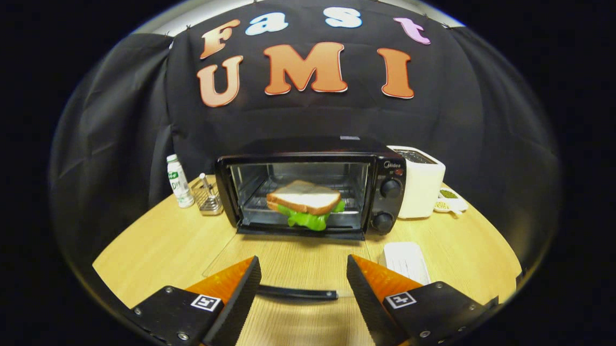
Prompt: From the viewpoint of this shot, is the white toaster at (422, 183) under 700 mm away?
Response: Yes

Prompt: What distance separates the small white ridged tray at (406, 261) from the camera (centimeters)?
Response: Approx. 20.6 cm

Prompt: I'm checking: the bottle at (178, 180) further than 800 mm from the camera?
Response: No

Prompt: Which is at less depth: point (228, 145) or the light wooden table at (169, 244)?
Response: The light wooden table at (169, 244)

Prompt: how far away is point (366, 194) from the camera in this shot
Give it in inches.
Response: Approx. 11.0 in

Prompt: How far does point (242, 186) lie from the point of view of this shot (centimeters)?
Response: Approx. 32.7 cm

